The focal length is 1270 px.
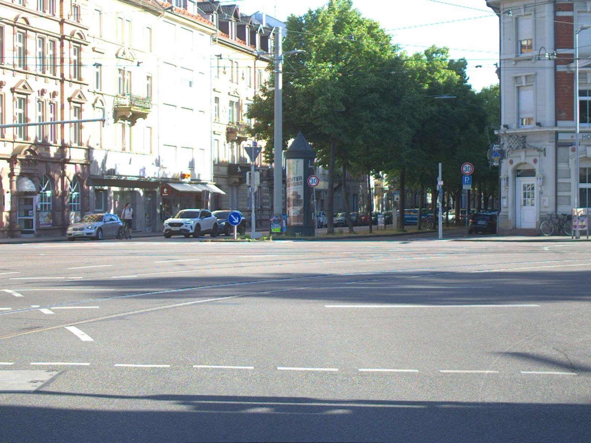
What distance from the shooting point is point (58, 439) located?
25.2 feet

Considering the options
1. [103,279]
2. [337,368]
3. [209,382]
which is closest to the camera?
[209,382]

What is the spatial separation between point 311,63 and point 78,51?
47.1ft

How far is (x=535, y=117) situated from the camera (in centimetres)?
5953

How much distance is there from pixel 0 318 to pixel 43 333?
195 cm

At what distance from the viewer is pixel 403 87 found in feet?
233

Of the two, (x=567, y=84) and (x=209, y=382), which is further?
(x=567, y=84)

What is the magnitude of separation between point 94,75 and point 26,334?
209 ft

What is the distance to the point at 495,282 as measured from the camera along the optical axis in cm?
2174

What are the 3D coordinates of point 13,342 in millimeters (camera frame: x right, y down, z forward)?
(-2835, 1204, 12693)

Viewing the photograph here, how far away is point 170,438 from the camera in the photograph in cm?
783

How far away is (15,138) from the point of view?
66.6 metres

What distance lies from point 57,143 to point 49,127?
3.78 ft

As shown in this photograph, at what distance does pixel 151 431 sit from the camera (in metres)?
8.15

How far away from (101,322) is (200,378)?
464 cm

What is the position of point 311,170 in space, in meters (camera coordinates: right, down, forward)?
(0.82, -2.63, 65.04)

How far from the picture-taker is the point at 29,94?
6820 centimetres

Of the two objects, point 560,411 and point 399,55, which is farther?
point 399,55

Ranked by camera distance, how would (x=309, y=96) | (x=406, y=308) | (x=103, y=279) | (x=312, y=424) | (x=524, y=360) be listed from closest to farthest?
(x=312, y=424)
(x=524, y=360)
(x=406, y=308)
(x=103, y=279)
(x=309, y=96)

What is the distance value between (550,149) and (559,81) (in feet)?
10.3

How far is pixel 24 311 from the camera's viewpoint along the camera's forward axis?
52.8 feet

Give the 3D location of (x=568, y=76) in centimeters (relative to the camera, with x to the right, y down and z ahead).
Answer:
(1238, -652, 5764)

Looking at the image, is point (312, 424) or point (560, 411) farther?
point (560, 411)
